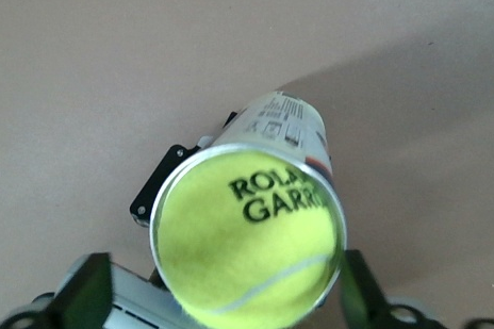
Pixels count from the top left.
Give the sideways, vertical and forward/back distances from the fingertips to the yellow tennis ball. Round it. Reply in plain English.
Move the gripper 1 cm to the right, 2 cm up and 3 cm back.

